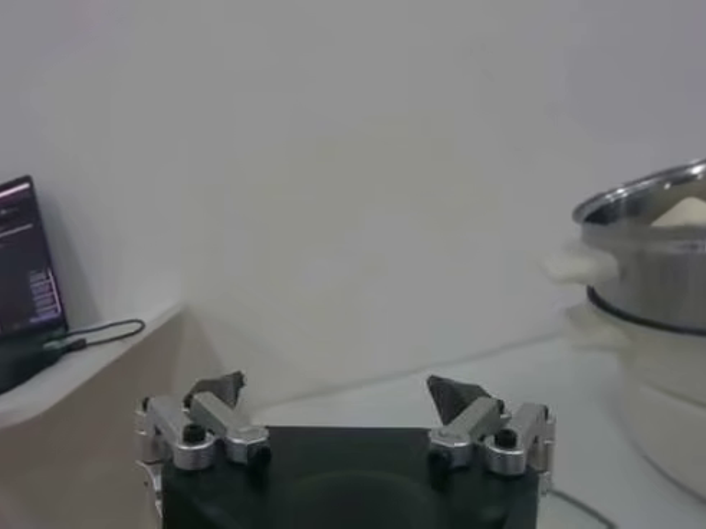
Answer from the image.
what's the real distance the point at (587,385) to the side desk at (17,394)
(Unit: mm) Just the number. 621
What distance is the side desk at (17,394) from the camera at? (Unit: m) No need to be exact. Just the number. 0.46
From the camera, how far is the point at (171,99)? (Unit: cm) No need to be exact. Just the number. 68
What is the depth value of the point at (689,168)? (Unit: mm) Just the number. 486
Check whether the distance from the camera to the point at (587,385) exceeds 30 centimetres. Yep
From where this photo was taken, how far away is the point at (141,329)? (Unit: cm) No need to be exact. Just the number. 59
